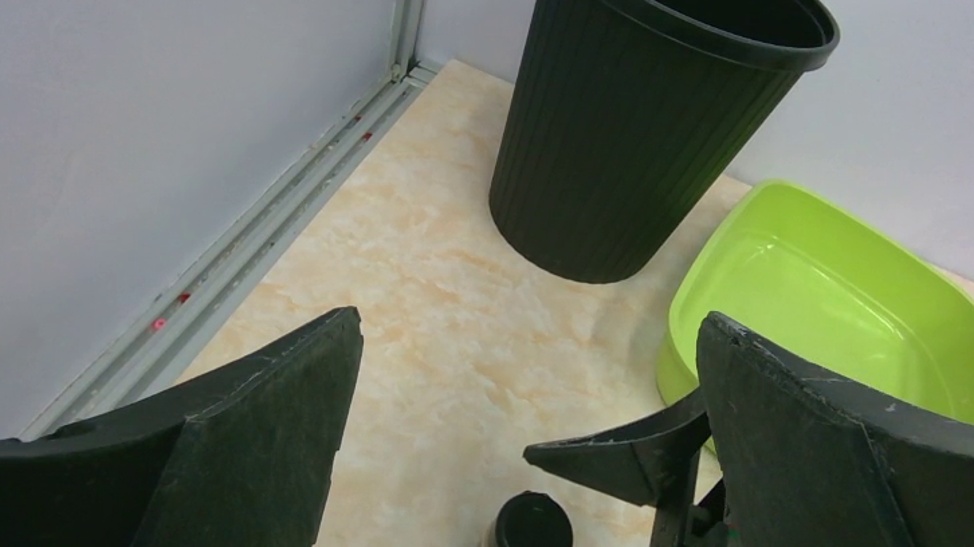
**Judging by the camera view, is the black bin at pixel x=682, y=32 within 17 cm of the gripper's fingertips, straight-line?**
No

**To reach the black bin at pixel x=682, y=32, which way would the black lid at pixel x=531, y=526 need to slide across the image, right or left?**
Right

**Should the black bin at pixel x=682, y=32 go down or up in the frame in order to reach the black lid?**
Down

